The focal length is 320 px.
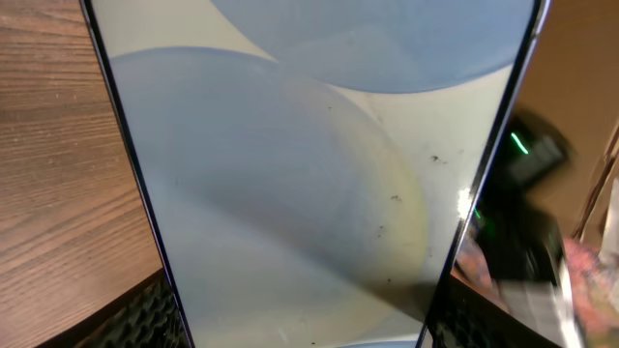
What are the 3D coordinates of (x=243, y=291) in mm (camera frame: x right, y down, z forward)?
(-18, 32, 85)

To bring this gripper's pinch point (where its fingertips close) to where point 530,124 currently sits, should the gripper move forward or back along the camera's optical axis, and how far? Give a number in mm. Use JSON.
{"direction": "forward", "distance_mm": 185}

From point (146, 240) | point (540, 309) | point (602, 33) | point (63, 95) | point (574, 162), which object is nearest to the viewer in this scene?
point (63, 95)

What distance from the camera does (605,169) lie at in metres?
0.73

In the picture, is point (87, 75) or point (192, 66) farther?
point (87, 75)

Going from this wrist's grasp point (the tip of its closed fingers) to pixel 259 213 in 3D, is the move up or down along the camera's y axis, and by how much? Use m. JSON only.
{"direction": "up", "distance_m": 0.025}

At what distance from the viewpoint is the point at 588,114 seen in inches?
28.20

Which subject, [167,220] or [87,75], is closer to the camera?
[167,220]

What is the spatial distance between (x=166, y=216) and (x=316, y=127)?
0.04 m

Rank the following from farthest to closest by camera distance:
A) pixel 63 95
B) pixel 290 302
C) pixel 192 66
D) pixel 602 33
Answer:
pixel 602 33
pixel 63 95
pixel 290 302
pixel 192 66

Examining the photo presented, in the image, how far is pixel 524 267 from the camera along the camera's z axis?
0.30 metres

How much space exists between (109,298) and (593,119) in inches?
38.81

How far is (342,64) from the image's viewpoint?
2.41 inches

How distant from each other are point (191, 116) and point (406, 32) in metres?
0.04

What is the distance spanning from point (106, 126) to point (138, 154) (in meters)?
0.29

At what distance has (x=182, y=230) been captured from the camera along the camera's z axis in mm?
76

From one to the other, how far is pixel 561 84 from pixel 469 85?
88.9 centimetres

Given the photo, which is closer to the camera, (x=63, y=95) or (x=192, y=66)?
(x=192, y=66)

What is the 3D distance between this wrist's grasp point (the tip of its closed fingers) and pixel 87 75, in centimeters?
30.2

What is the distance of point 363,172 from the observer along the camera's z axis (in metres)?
0.07

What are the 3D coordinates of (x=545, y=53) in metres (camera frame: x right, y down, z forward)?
(0.553, -0.285, 0.729)

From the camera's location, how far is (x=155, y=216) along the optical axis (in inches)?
2.91

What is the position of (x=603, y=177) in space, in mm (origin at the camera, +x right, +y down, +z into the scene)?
(693, 6, 736)

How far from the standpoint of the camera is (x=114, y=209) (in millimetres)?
332

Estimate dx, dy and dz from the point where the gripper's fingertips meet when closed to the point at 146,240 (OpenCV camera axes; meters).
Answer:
(-0.193, 0.044, 0.275)

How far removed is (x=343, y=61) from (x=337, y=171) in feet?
0.08

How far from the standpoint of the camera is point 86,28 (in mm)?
272
